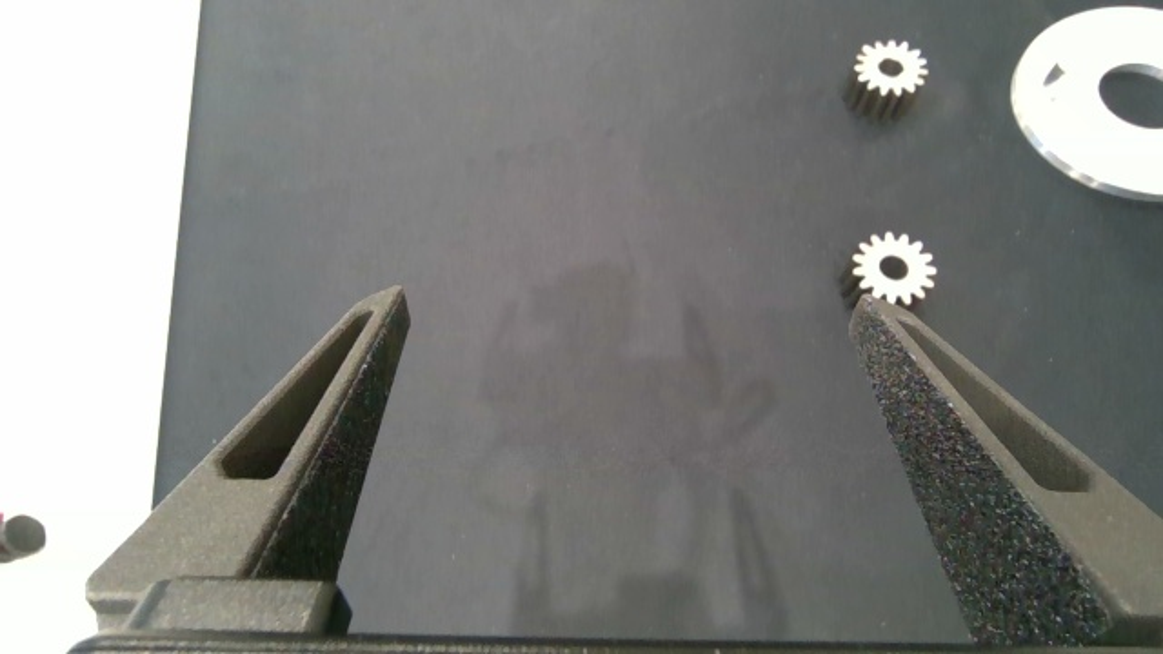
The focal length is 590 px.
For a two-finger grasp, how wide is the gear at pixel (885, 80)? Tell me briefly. The gear at pixel (885, 80): about 4 cm.
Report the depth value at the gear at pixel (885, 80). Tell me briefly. Maybe 35 cm.
